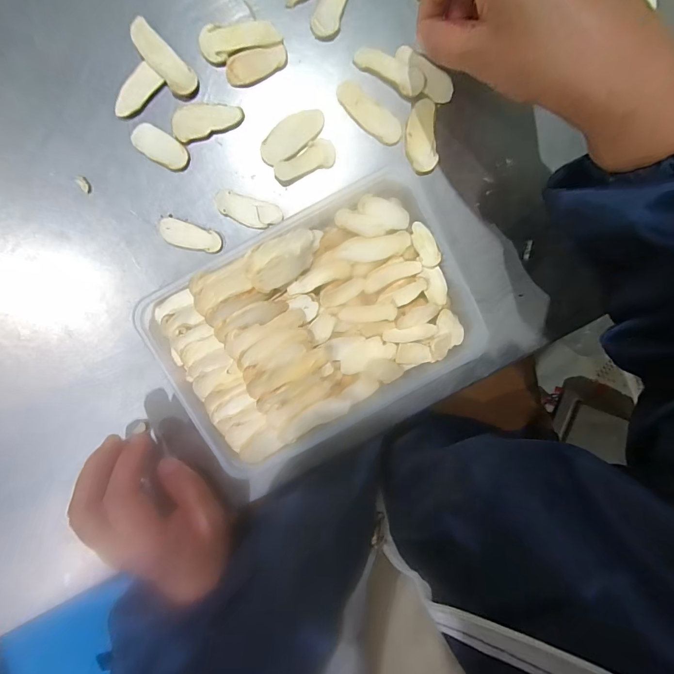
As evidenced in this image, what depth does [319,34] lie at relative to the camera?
0.885 ft

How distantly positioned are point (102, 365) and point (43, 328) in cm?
5.0

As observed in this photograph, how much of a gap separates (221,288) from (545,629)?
0.253 metres

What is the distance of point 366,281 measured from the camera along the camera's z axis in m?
0.282

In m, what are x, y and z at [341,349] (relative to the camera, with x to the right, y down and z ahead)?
(0.004, 0.010, 0.288)

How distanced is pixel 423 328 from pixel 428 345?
1.5 centimetres

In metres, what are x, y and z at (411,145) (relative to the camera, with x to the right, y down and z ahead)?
(0.058, -0.148, 0.283)

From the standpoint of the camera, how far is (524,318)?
31.1 centimetres

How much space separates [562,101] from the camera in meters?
0.187

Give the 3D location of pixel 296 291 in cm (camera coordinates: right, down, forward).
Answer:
(-3.1, -3.5, 27.6)

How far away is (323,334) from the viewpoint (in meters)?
0.281

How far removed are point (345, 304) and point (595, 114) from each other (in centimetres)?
18.1

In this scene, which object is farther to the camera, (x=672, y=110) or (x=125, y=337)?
(x=125, y=337)

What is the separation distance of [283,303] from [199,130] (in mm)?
143

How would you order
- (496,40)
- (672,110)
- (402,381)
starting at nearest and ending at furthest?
(672,110)
(496,40)
(402,381)

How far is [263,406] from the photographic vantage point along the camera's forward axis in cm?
27.1

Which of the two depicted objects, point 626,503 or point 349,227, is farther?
point 349,227

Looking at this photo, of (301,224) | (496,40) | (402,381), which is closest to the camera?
(496,40)

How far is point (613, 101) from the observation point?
0.174 meters

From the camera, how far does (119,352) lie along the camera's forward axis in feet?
0.956

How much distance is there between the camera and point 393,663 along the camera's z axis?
162mm

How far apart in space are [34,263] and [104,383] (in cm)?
10.3

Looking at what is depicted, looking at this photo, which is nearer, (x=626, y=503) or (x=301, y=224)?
(x=626, y=503)
